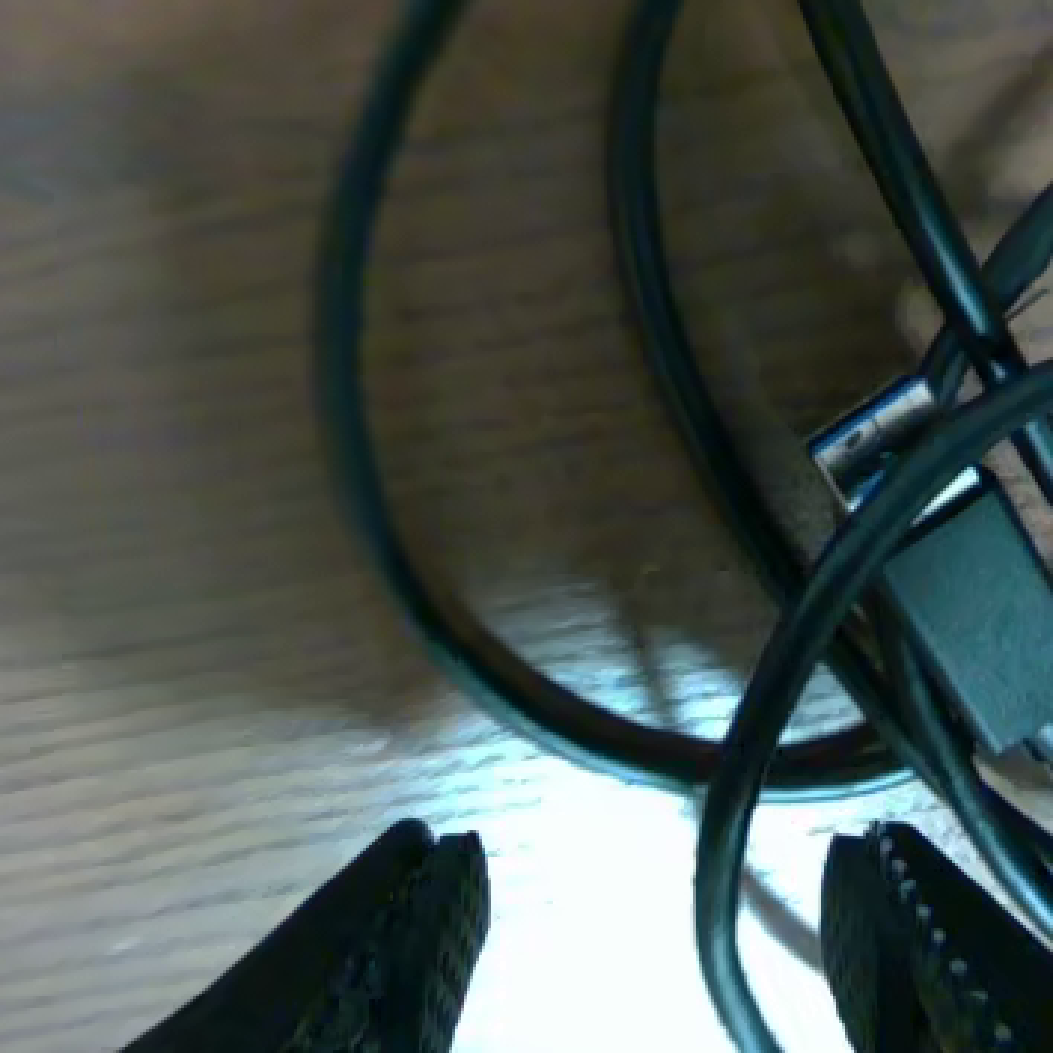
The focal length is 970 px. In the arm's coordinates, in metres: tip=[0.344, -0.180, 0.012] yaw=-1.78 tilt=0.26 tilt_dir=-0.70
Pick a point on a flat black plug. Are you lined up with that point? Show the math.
Flat black plug: at (983, 599)
Where the gripper would land: (625, 782)
Gap right in the picture ≈ 0.033 m
Gap up in the picture ≈ 0.027 m
Picture right, in the arm's axes = (cos(yaw), sin(yaw)) = (cos(-1.78), sin(-1.78)) = (-0.208, -0.978)
Picture up, in the arm's axes = (-sin(yaw), cos(yaw)) = (0.978, -0.208)
Move = gap right · picture right + gap up · picture up = 0.033 · (-0.208, -0.978) + 0.027 · (0.978, -0.208) = (0.020, -0.038) m
New position = tip + move = (0.344, -0.180) + (0.020, -0.038) = (0.364, -0.218) m
Distance to move = √(0.020² + (-0.038)²) = 0.043 m
Lined up (within 0.02 m)? 0.043 ≥ 0.02, so no
